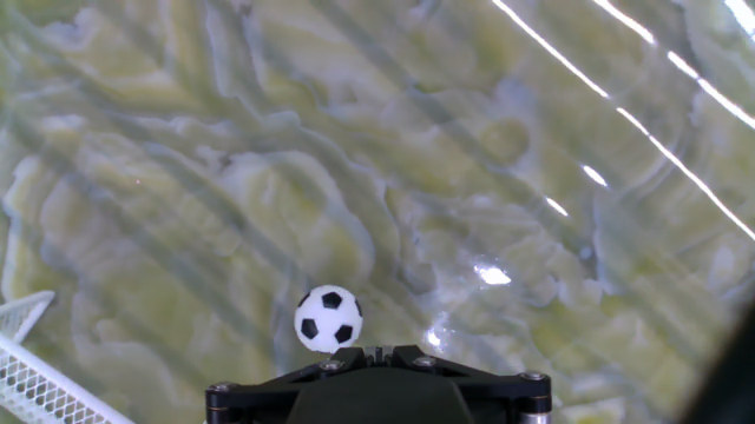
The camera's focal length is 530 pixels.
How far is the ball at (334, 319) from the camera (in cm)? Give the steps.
True size ~ 3.5 cm
Opposite edges: (295, 319), (362, 319)
Size in the image = 362 - 295 = 67 px
Depth = focal length * true size / size in the image = 530 * 3.5 / 67 = 27.7 cm
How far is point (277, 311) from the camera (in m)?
0.298
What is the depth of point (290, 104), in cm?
29.1
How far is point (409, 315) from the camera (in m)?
0.302
